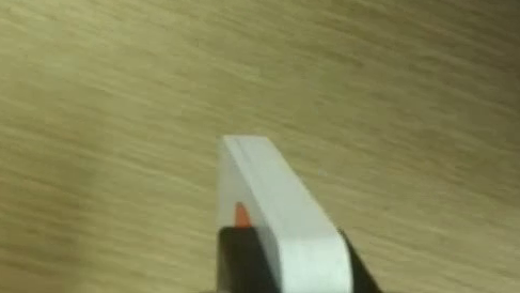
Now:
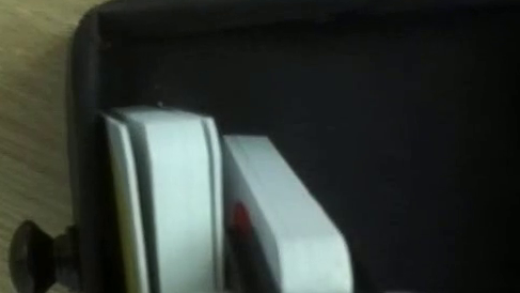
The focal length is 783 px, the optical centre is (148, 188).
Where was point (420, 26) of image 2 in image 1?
out of view
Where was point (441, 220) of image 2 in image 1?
out of view
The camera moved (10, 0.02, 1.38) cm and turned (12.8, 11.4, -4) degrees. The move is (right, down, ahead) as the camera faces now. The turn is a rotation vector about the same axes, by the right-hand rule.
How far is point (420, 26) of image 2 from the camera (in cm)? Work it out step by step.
In image 1: out of view, so can't triangulate
Estimated depth ~ 24.6 cm
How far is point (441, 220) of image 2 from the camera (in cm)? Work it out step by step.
In image 1: out of view, so can't triangulate
Estimated depth ~ 25.9 cm
